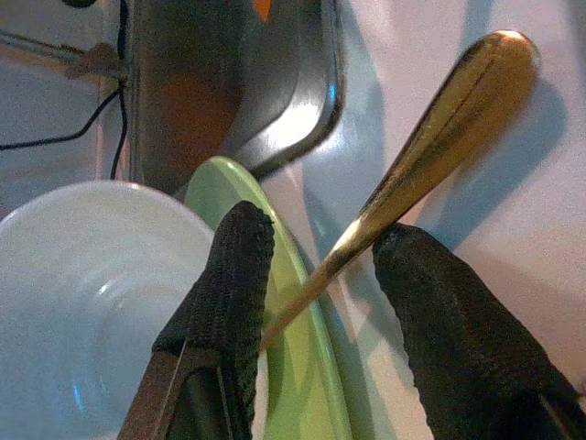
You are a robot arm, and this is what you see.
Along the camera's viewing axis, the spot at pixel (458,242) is 96 mm out.
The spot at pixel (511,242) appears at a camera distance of 87 mm.
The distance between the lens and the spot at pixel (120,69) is 518 mm.
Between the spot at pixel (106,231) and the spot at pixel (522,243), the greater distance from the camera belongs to the spot at pixel (106,231).
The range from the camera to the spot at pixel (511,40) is 82 mm.
